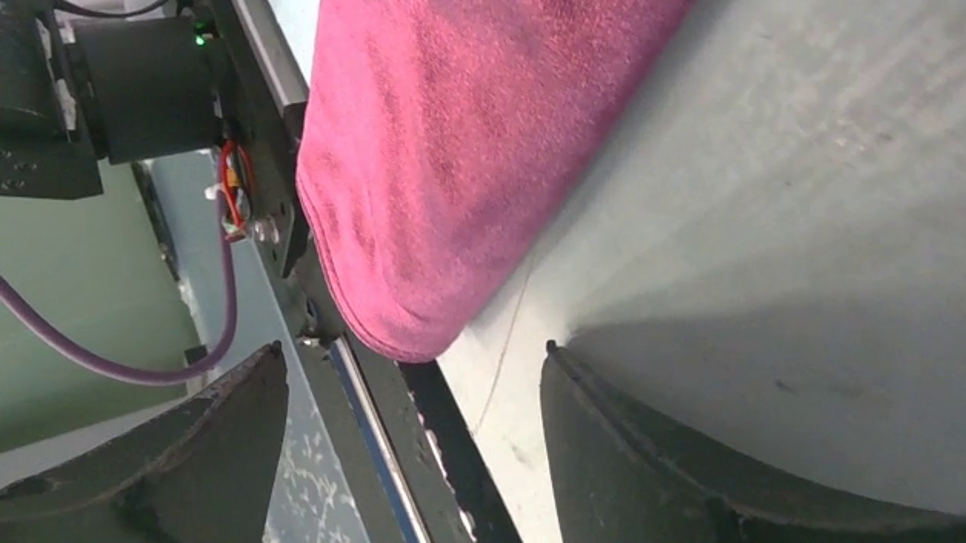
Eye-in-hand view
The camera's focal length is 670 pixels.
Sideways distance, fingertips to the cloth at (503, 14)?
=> Right by 1.5 centimetres.
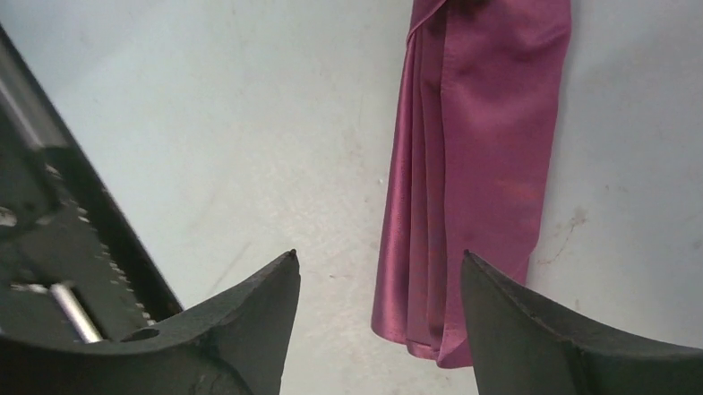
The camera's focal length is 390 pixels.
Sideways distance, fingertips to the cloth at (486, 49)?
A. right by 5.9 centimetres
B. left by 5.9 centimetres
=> A
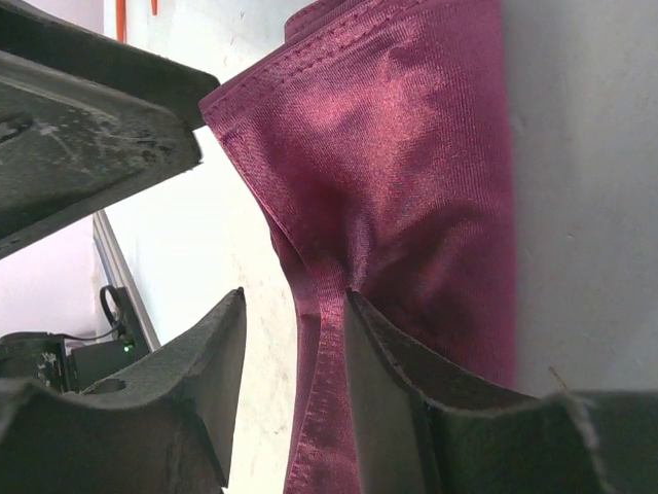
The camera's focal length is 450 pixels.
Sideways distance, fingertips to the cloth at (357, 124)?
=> Right by 1.7 centimetres.
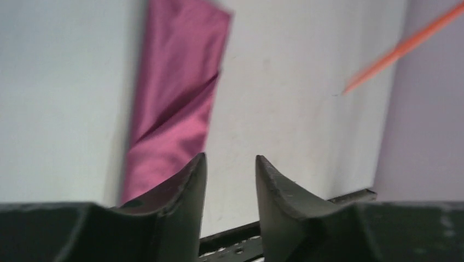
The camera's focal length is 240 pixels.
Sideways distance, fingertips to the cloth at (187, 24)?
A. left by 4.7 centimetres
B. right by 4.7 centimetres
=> A
